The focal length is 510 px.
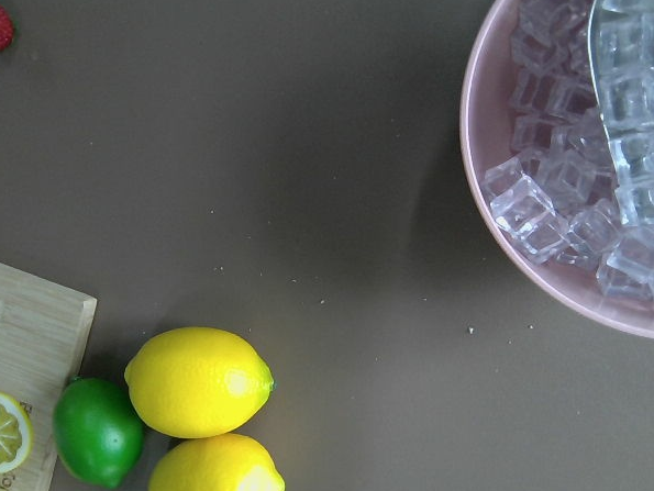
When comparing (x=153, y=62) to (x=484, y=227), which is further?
(x=153, y=62)

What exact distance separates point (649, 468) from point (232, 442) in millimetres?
265

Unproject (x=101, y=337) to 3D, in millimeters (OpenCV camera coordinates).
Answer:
(-163, 67, 366)

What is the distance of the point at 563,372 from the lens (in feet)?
1.074

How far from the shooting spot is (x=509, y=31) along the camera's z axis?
0.269 m

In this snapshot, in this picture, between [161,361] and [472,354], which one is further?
[472,354]

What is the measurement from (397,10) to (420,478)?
1.017 ft

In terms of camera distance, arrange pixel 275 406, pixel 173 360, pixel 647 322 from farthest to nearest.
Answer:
pixel 275 406
pixel 173 360
pixel 647 322

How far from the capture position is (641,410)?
322 mm

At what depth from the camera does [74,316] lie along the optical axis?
0.353 m

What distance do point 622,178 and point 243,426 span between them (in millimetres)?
279

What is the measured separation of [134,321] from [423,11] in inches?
11.35

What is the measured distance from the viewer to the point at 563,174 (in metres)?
0.268

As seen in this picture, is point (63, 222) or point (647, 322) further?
point (63, 222)

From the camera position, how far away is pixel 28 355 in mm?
357

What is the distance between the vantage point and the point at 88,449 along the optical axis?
31.8 cm

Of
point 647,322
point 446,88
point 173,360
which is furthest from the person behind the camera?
point 446,88

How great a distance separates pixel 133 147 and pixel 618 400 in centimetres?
36.4

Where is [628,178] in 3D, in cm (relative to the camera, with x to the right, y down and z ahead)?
(14.2, -3.2, 24.0)

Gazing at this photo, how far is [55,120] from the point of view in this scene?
1.192 feet

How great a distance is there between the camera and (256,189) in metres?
0.347

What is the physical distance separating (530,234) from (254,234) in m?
0.177

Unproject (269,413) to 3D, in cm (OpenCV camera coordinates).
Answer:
(-4.0, 11.7, 35.3)
